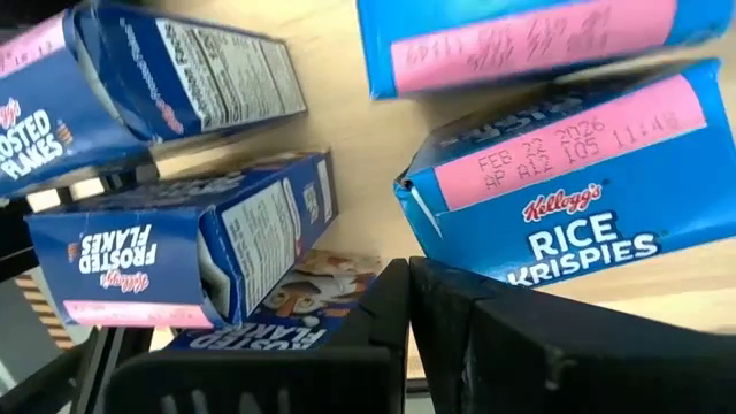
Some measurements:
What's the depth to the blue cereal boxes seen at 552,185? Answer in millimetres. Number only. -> 89
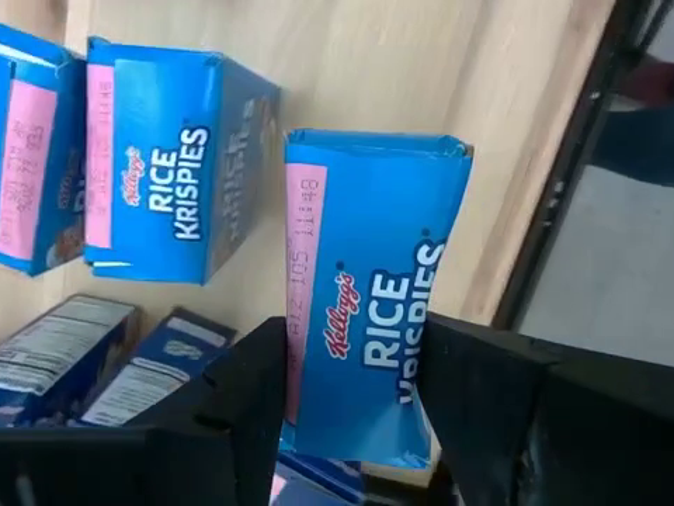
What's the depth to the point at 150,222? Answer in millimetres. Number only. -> 141
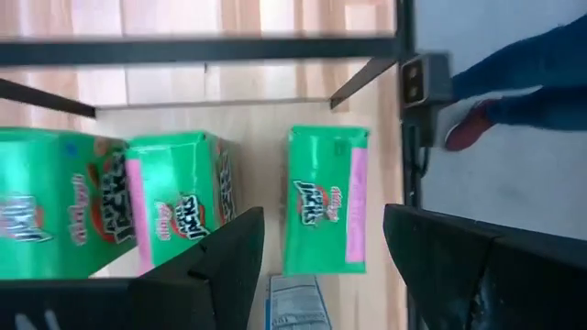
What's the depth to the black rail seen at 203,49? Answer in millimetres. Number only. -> 114
